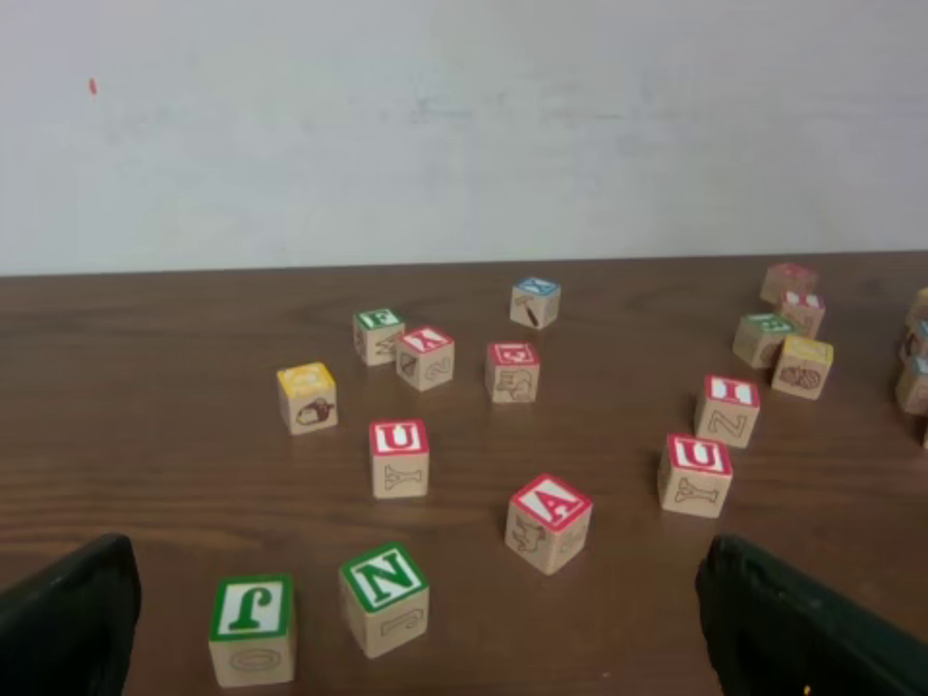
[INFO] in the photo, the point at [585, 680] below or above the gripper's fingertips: below
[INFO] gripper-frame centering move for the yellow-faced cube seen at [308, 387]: 65 millimetres to the left, then 120 millimetres down
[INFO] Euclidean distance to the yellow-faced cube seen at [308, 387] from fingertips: 301 millimetres
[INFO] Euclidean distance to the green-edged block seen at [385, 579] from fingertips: 181 millimetres
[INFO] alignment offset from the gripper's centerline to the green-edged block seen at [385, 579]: 12 millimetres to the left, then 131 millimetres down
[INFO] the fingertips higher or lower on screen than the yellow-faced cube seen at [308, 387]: lower
